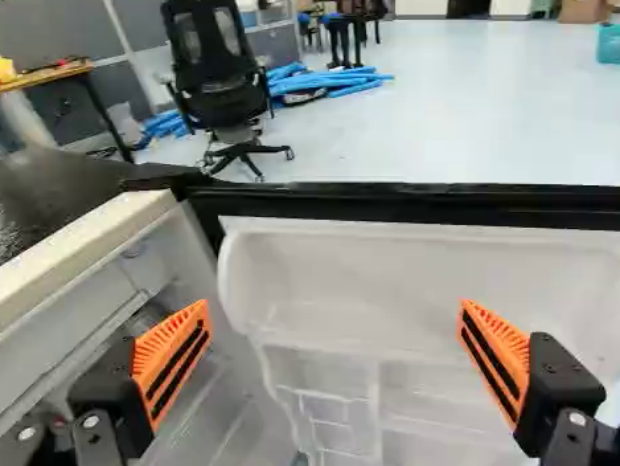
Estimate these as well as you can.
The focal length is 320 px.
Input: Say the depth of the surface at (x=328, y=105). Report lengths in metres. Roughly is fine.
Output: 3.00 m
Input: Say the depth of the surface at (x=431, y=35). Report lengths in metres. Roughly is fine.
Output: 5.06 m
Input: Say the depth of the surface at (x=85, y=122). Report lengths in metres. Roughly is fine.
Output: 2.65 m
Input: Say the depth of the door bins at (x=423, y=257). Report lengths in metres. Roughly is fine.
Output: 0.28 m
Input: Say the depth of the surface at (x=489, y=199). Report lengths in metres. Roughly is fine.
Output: 0.24 m
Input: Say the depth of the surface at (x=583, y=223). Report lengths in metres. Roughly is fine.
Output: 0.23 m
